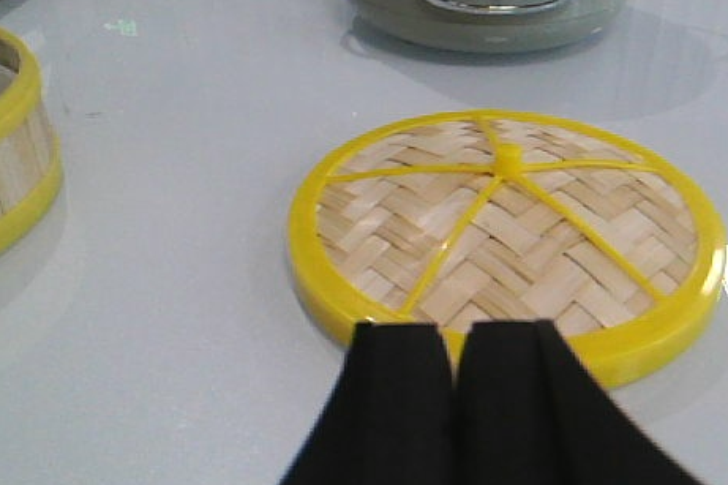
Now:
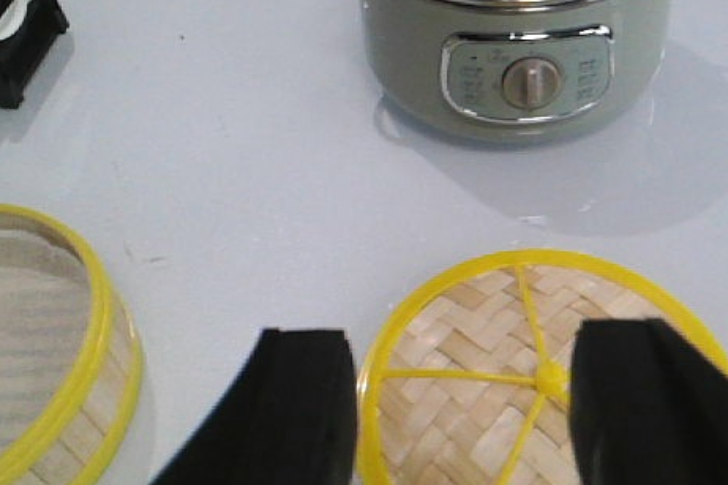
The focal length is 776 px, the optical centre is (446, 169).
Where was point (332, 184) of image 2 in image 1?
[292, 77]
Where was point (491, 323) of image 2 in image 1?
[448, 141]
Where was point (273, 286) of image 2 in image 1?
[218, 138]
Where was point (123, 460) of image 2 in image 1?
[21, 247]
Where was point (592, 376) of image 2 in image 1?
on the gripper
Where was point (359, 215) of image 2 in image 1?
[317, 97]
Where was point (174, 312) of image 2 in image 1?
[106, 148]
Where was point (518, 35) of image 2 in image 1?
out of view
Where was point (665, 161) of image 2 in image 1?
[633, 79]
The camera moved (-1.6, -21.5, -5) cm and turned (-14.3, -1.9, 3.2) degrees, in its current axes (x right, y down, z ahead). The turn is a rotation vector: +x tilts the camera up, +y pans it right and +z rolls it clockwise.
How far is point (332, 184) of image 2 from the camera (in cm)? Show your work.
Same point in image 1: (292, 77)
Lens distortion: small
Corrected for the turn = (292, 77) rotated by (14.3, 1.9, -3.2) degrees = (299, -120)
Disparity in y = -120 - 184 = -304 px
Pixels from centre = -120 - 169 = -289 px
Depth = (focal length * move down - pixels from centre * move ahead) / disparity = (776 * (-21.5) - (-289) * (-5)) / (-304) = (-16684 - 1445) / (-304) = -18129 / (-304) = 59.6 cm
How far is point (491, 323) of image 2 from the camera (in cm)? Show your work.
Same point in image 1: (448, 141)
Lens distortion: small
Corrected for the turn = (448, 141) rotated by (14.3, 1.9, -3.2) degrees = (467, -60)
Disparity in y = -60 - 323 = -383 px
Pixels from centre = -60 - 169 = -229 px
Depth = (focal length * move down - pixels from centre * move ahead) / disparity = (776 * (-21.5) - (-229) * (-5)) / (-383) = (-16684 - 1145) / (-383) = -17829 / (-383) = 46.6 cm
